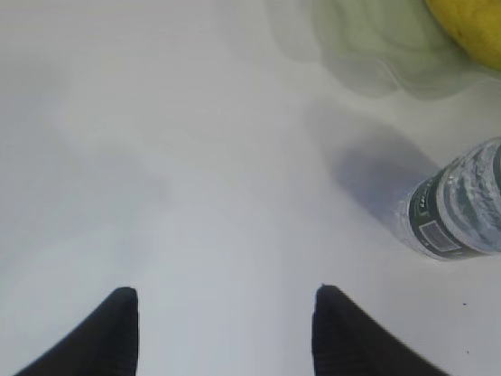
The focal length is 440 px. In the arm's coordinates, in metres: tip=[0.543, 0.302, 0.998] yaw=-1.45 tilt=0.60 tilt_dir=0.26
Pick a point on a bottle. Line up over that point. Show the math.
Bottle: at (452, 218)
Going straight down, the gripper lands at: (247, 310)
Gap right in the image ≈ 0.114 m
Gap up in the image ≈ 0.050 m
Image right, in the arm's axes = (cos(yaw), sin(yaw)) = (cos(-1.45), sin(-1.45)) = (0.121, -0.993)
Image up, in the arm's axes = (-sin(yaw), cos(yaw)) = (0.993, 0.121)
Move = gap right × image right + gap up × image up = 0.114 × (0.121, -0.993) + 0.050 × (0.993, 0.121) = (0.063, -0.107) m
Target = tip + move = (0.543, 0.302) + (0.063, -0.107) = (0.606, 0.195) m
Distance to move = √(0.063² + (-0.107)²) = 0.124 m
Lined up to begin with (within 0.02 m)? 0.124 ≥ 0.02, so no
